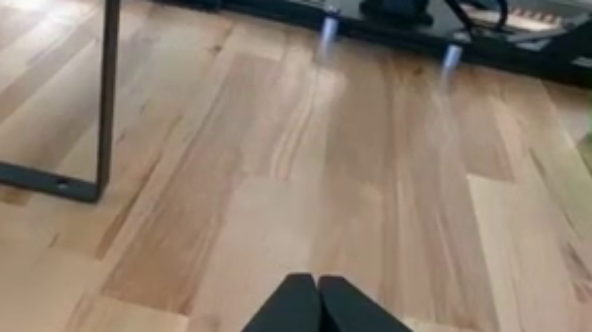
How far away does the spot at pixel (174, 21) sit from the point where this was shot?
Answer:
544 mm
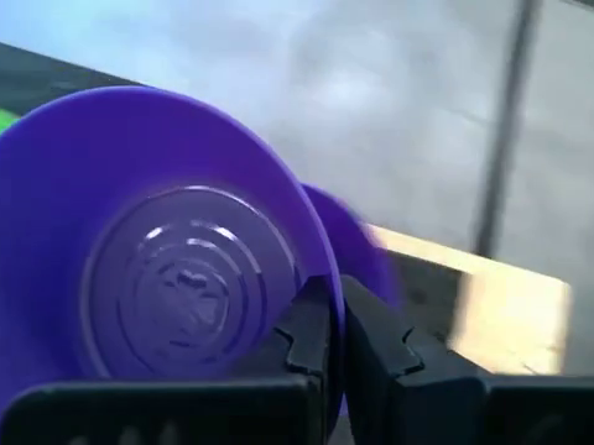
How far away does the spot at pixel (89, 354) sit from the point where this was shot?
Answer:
139 mm
